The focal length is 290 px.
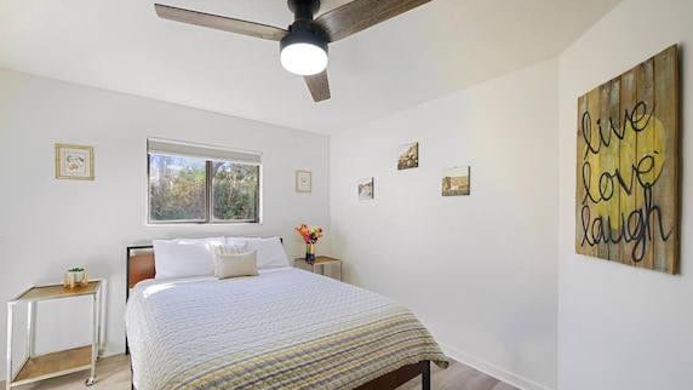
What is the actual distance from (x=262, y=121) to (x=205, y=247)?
168 centimetres

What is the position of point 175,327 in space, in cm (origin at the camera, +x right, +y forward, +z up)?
(-94, 154, -73)

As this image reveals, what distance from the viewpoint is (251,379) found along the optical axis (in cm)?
123

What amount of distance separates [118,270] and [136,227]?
430mm

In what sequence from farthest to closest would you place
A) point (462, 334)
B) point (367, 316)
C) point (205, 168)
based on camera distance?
1. point (205, 168)
2. point (462, 334)
3. point (367, 316)

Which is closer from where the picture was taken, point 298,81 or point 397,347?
point 397,347

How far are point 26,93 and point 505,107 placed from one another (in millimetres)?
3982

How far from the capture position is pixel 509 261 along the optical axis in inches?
91.7

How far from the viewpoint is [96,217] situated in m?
2.60

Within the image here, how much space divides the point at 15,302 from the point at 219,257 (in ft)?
4.48

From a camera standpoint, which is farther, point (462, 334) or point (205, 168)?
point (205, 168)

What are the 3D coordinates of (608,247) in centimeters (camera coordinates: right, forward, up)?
(141, 156, -29)

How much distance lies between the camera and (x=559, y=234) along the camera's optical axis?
2.07 m

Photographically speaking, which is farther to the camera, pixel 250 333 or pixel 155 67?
pixel 155 67

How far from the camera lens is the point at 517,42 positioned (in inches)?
75.8

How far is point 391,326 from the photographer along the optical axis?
180cm

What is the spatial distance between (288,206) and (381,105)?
1781 mm

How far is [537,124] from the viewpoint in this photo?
220 centimetres

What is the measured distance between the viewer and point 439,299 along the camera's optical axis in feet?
9.29

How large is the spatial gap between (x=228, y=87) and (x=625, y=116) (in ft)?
9.06

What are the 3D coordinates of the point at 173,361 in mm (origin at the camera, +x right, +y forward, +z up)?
(-762, 1231, -736)

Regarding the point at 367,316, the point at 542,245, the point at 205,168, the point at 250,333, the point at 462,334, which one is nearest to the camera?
the point at 250,333

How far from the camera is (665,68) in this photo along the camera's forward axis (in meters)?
1.26
